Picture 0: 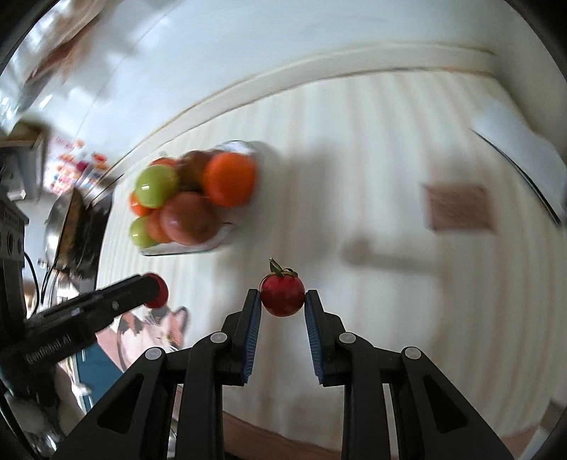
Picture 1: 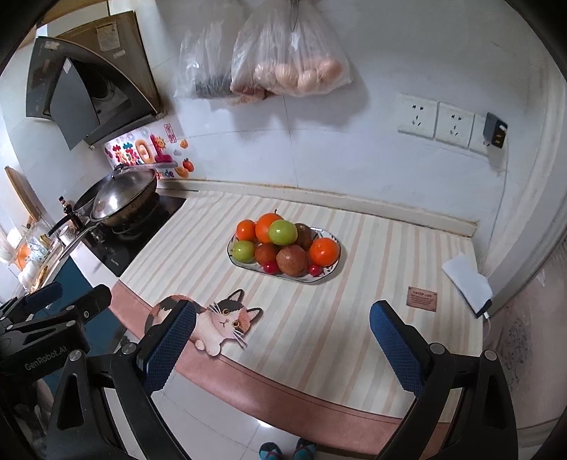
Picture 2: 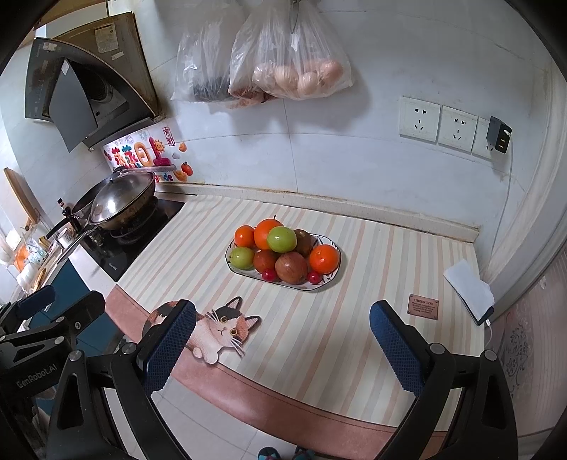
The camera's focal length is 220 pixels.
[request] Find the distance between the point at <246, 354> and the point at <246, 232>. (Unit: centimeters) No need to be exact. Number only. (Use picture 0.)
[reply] 19
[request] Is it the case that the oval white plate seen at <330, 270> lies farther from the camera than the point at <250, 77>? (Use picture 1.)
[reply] yep
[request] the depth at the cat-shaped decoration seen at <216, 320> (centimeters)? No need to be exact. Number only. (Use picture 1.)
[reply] 44
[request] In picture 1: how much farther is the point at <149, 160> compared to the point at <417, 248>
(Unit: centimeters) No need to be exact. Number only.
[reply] 36
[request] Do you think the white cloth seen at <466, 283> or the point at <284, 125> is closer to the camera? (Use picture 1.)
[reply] white cloth seen at <466, 283>
